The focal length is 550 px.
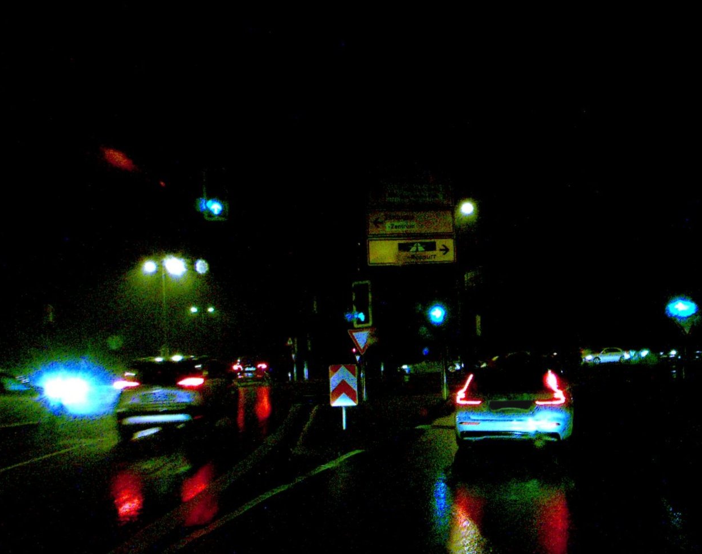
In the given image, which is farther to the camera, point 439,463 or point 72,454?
point 72,454

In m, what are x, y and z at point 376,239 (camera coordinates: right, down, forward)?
(0.82, -1.03, 15.92)

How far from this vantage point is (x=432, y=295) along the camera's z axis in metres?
37.7

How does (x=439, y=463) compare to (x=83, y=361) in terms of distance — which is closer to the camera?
(x=439, y=463)

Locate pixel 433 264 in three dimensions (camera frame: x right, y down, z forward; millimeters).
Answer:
(2725, -422, 17781)

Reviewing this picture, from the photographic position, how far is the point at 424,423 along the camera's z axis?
441 inches

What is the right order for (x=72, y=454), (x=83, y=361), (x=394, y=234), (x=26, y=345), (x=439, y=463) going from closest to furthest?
(x=439, y=463), (x=72, y=454), (x=26, y=345), (x=83, y=361), (x=394, y=234)

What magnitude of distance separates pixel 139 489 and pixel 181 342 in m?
2.59

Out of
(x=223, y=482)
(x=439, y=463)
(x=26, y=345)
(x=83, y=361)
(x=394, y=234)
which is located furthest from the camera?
(x=394, y=234)

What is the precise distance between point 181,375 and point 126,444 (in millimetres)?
1617

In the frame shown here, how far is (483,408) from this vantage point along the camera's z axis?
7454 mm

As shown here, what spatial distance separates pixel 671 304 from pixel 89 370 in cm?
1574

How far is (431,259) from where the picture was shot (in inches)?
617

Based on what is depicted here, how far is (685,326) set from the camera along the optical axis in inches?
611

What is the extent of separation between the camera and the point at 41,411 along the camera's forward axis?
12228 millimetres

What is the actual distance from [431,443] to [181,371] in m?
4.71

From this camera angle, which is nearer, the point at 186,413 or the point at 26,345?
the point at 186,413

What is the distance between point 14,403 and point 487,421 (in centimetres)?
886

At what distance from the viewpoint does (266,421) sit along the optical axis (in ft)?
43.3

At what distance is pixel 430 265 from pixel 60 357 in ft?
33.9

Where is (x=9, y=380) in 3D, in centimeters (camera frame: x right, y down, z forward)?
(-619, 198, 1174)

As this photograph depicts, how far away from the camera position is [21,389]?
11.7 m

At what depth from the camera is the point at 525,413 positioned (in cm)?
719
